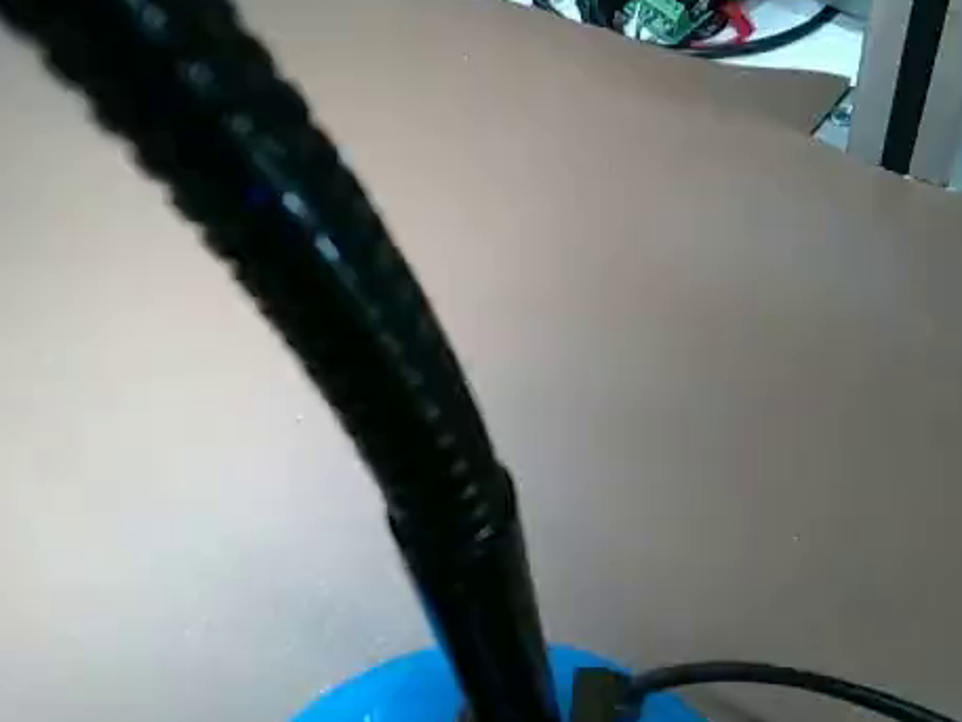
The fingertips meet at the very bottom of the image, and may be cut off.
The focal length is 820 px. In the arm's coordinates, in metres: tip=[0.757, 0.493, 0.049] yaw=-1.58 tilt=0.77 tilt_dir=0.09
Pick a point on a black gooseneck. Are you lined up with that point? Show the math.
Black gooseneck: pixel (411, 375)
Spot straight below the gripper: (547, 703)
Gap right in the image ≈ 0.008 m, ignoring height (the point only appears left of the landing spot because of the viewpoint)
Gap up in the image ≈ -0.014 m, ignoring height (the point only appears above the landing spot because of the viewpoint)
Image right, in the arm's axes = (cos(yaw), sin(yaw)) = (cos(-1.58), sin(-1.58)) = (-0.009, -1.000)
Image up, in the arm's axes = (-sin(yaw), cos(yaw)) = (1.000, -0.009)
Move = gap right × image right + gap up × image up = 0.008 × (-0.009, -1.000) + (-0.014) × (1.000, -0.009) = (-0.014, -0.008) m
New position = tip + move = (0.757, 0.493) + (-0.014, -0.008) = (0.743, 0.485) m
Length of the move = √((-0.014)² + (-0.008)²) = 0.016 m
Lined up (within 0.02 m)? 0.016 < 0.02, so yes
